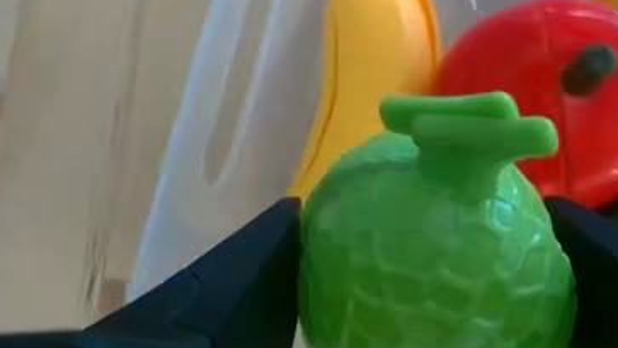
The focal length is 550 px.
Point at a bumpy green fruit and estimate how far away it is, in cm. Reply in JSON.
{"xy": [438, 295], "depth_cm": 7.6}
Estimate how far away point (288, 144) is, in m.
0.183
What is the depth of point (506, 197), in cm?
8.1
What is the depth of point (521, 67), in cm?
14.0
